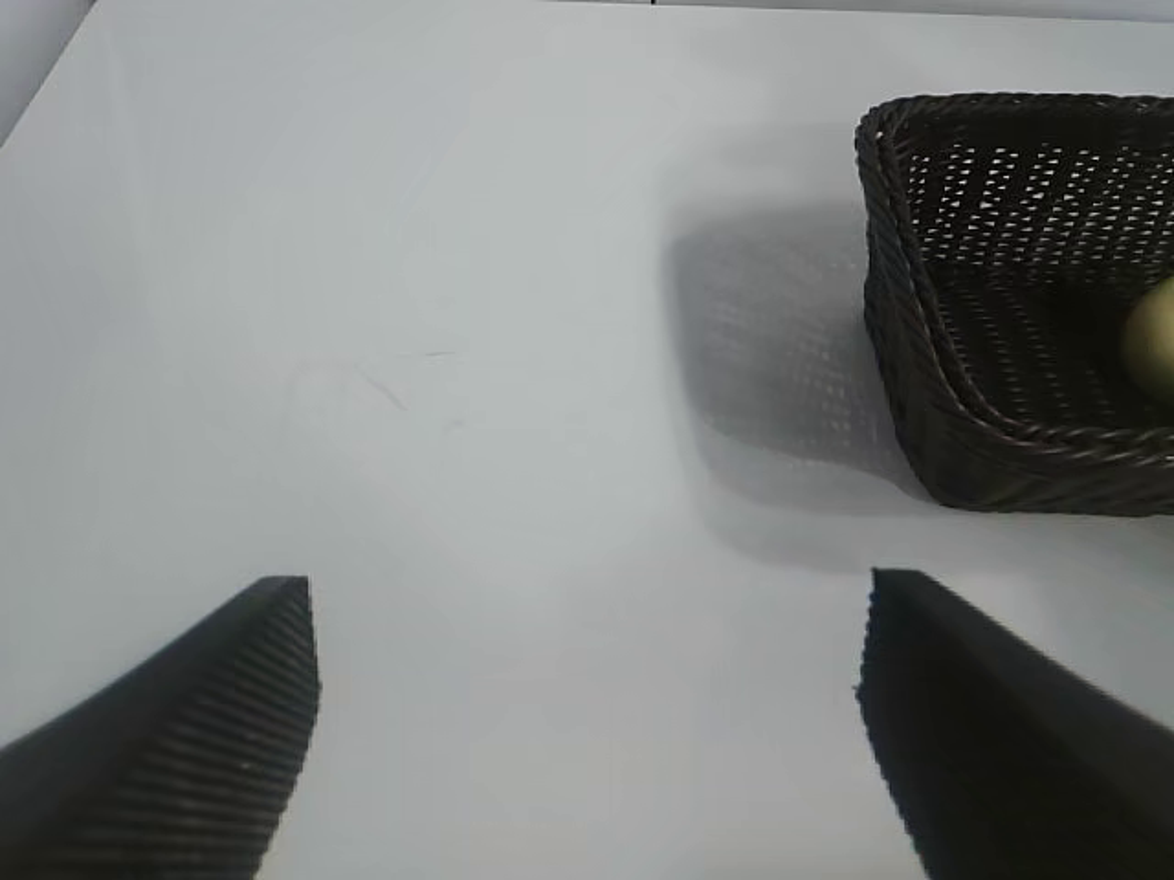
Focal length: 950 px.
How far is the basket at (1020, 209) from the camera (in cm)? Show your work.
Real size ≈ 19.0 cm
Edges: (1015, 94), (1015, 510)
Size in the image = 510 − 94 = 416 px
Distance from the camera = focal length × real size ÷ size in the image = 950 × 19.0 ÷ 416 = 43.4 cm
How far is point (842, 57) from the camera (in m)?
0.624
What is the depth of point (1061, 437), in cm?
34.2
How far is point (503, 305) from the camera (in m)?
0.476
